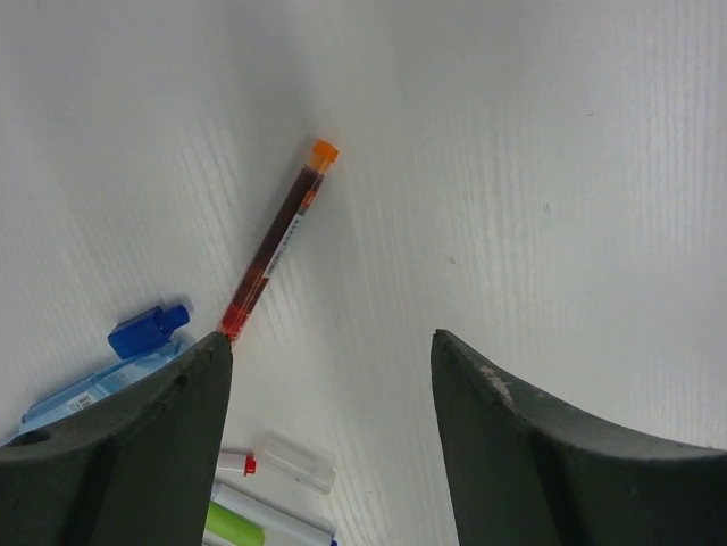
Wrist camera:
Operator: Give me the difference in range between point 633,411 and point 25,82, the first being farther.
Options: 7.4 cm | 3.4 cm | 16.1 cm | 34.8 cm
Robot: 7.4 cm
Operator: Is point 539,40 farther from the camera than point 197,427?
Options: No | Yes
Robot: Yes
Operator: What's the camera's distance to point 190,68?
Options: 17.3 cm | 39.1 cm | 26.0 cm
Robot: 17.3 cm
